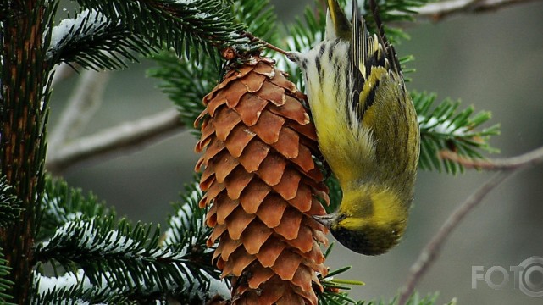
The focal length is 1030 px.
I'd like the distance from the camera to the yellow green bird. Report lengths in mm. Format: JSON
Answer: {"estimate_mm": 471}
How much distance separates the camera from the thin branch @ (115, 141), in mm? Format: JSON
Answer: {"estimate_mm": 571}
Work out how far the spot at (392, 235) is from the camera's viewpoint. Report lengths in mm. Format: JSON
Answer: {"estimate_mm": 422}
